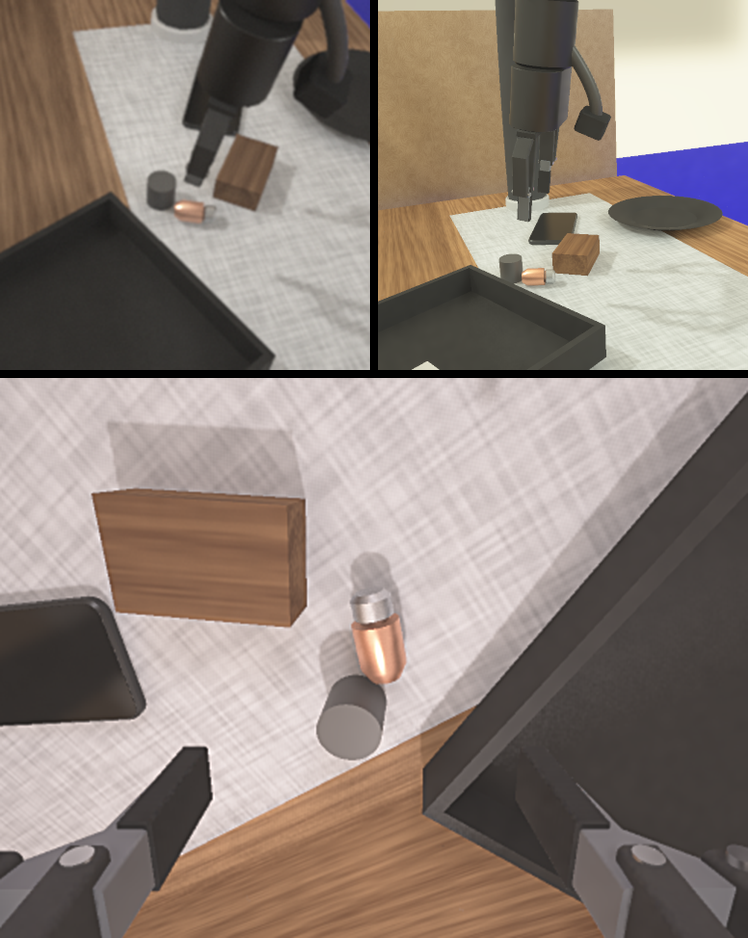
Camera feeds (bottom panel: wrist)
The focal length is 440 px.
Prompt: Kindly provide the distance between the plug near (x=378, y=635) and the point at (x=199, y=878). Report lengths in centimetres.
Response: About 23.3 centimetres, straight-line.

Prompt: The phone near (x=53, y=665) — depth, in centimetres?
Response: Its depth is about 23.2 centimetres.

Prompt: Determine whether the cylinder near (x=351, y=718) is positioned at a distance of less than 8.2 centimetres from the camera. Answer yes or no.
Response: No

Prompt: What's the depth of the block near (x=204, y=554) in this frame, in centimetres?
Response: 17.6 centimetres from the camera.

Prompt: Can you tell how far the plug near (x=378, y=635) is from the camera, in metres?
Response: Around 0.190 metres.

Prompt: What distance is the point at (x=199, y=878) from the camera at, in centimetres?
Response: Its depth is about 30.4 centimetres.

